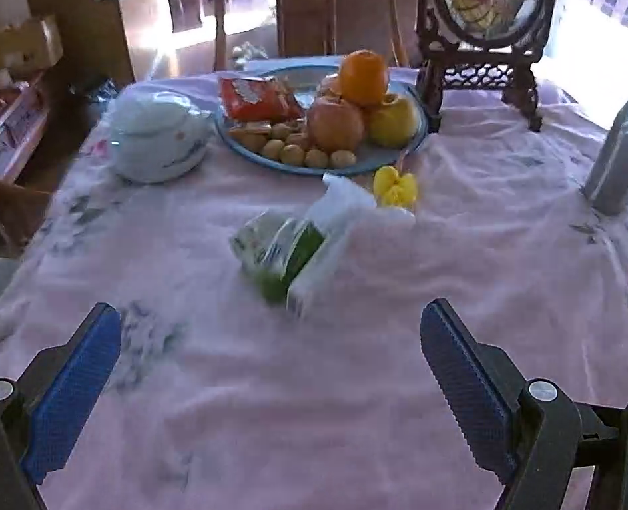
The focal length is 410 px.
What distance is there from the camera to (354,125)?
0.51 m

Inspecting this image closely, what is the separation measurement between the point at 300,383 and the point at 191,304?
0.13 metres

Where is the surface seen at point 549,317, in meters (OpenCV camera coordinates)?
(0.244, 0.072, 0.374)

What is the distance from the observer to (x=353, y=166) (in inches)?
19.81

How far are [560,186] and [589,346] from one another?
0.862ft

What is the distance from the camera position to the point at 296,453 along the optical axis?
0.29m

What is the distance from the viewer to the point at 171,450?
0.937ft

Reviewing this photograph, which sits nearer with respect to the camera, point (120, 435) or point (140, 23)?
point (120, 435)

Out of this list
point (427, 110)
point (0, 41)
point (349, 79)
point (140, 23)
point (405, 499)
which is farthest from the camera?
point (140, 23)

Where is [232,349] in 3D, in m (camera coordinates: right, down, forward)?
(-0.070, 0.085, 0.352)

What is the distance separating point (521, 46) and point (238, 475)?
703 millimetres

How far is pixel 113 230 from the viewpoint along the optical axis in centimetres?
43.6

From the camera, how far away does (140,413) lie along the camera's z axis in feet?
0.99

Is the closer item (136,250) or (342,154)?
(136,250)

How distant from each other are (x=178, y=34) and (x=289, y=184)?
3.26m

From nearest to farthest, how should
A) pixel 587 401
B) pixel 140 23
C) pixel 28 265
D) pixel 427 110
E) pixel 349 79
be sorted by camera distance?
pixel 587 401, pixel 28 265, pixel 349 79, pixel 427 110, pixel 140 23

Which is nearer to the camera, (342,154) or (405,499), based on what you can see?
(405,499)

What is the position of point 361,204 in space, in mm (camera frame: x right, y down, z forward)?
(44, -46, 373)

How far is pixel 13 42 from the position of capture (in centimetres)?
148.5

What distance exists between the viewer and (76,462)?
0.862ft

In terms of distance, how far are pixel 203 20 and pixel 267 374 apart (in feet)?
12.35

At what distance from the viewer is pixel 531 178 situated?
0.52 m

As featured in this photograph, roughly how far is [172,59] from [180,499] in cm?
308.6
